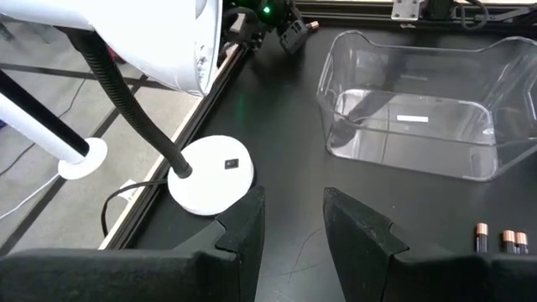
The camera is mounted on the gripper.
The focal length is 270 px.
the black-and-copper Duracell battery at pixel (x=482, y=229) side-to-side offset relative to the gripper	Right 24 cm
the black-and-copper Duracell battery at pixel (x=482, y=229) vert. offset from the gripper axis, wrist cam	Down 14 cm
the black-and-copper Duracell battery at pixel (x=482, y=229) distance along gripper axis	18 cm
